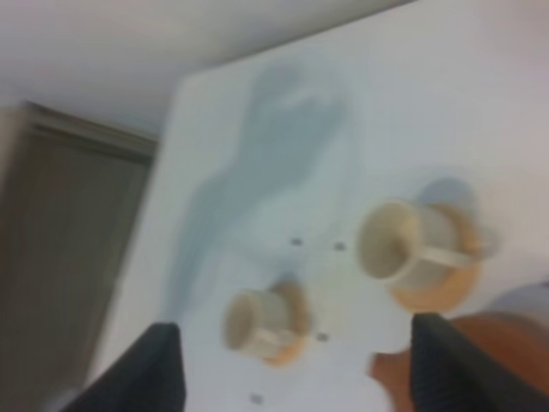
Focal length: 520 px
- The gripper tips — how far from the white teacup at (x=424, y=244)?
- 19.6 centimetres
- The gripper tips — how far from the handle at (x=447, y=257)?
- 19.9 centimetres
